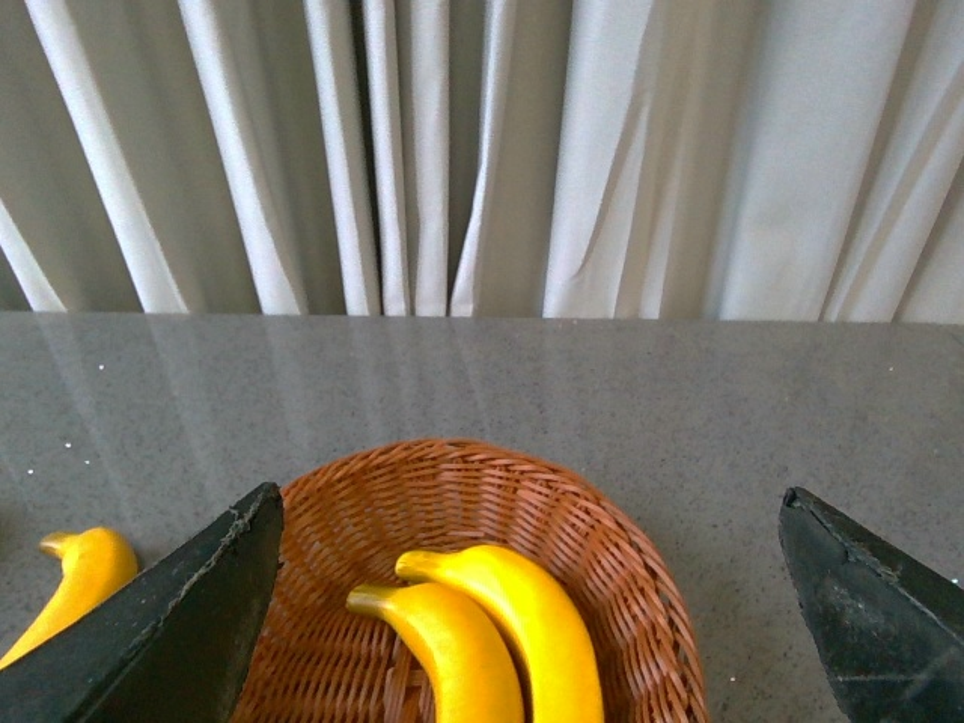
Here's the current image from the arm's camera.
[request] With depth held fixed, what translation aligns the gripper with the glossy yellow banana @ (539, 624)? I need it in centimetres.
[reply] 1.9 right, 17.3 down
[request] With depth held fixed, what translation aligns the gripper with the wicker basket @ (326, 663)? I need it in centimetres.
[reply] 8.9 left, 21.5 down
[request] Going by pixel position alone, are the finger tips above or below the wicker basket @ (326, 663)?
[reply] above
